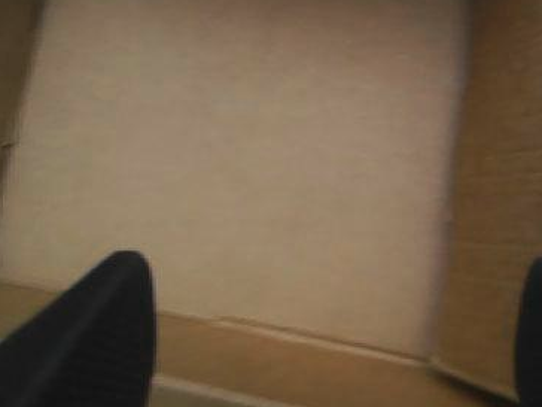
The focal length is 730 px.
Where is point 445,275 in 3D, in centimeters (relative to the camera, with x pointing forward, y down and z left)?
(32.2, 3.1, -7.6)

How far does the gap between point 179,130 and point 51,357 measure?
0.267 meters

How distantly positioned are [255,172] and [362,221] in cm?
5.5

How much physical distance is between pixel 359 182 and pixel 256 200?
4.8cm

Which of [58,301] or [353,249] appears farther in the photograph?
[353,249]

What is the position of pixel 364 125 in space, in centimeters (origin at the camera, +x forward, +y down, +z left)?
(33.4, -3.5, -4.3)

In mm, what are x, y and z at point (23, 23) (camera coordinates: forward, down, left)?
(360, -87, 119)

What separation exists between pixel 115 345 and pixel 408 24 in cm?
26.6

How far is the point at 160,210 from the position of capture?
34.9 cm

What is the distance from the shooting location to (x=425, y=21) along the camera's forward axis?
1.101 feet

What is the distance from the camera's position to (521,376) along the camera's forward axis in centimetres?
12.0

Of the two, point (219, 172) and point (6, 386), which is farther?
point (219, 172)

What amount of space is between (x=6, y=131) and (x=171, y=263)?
102mm

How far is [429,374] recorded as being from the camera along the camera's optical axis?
0.303m

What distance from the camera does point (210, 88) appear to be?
35.1cm

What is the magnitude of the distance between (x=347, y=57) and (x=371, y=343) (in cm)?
12.9

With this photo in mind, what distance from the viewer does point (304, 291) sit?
13.03 inches

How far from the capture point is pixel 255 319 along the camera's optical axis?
333mm

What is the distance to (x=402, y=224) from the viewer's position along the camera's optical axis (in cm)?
32.7

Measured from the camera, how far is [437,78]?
1.087ft
